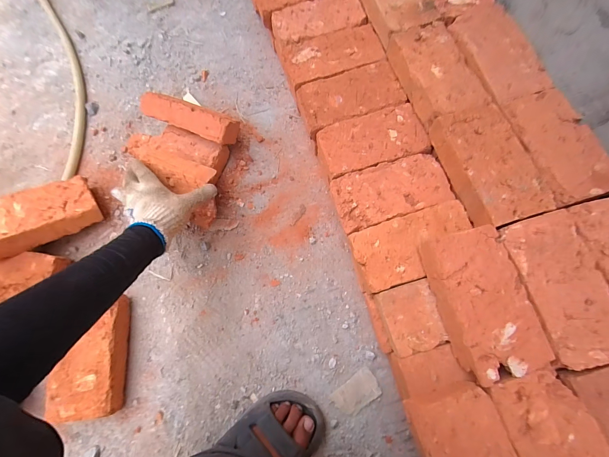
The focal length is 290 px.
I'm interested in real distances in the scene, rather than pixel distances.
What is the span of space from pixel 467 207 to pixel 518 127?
0.147 meters

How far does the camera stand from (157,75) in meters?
0.721

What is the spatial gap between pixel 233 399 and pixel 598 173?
2.228 feet

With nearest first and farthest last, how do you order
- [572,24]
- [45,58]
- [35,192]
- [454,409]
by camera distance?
1. [454,409]
2. [572,24]
3. [35,192]
4. [45,58]

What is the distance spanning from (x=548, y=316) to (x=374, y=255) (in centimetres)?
24.0

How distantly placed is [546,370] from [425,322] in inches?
5.88

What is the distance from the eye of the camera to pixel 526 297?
38.8 cm

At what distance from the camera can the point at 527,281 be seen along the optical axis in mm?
396

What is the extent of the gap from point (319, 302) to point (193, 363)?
25.6 centimetres

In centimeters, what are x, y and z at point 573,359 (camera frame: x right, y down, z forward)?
(34.9, 17.0, 37.1)

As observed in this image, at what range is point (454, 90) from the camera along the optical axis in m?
0.482

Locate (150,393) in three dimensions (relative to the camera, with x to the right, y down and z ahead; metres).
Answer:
(-0.276, 0.297, 0.513)

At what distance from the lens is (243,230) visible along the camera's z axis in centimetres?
59.3

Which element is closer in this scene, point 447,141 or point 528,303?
point 528,303

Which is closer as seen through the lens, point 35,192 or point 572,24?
point 572,24

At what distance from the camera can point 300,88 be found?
568mm

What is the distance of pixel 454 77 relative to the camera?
48.9 centimetres

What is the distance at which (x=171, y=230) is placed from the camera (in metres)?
0.434

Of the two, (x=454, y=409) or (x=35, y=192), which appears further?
(x=35, y=192)

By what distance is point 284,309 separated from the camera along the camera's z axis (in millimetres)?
547

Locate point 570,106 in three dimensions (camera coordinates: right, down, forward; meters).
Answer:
(0.424, -0.193, 0.453)

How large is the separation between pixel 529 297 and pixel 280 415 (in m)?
0.415

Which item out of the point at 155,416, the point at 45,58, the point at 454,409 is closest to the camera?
the point at 454,409
